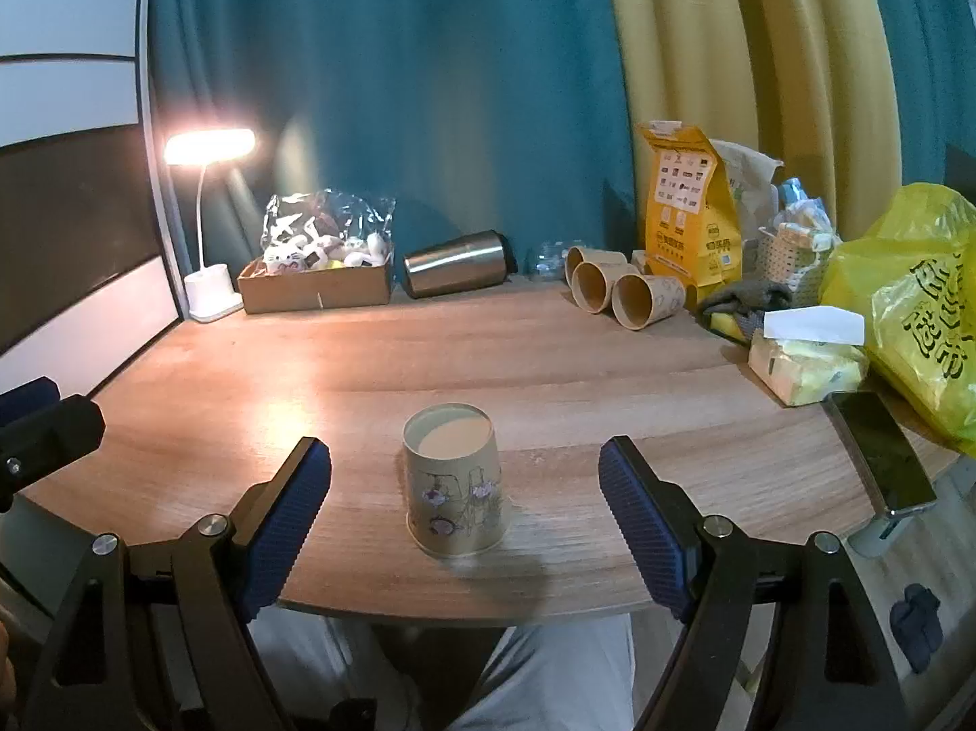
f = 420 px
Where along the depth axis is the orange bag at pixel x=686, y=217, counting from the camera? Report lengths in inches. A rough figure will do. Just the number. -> 19
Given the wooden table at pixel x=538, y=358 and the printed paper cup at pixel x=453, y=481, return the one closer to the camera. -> printed paper cup
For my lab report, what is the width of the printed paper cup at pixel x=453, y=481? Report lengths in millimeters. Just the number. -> 55
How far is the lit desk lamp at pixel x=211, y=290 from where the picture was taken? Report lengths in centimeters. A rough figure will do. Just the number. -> 63
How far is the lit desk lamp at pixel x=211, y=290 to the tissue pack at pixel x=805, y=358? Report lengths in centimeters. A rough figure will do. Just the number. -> 84
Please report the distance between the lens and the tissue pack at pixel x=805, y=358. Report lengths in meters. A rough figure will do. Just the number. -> 0.30
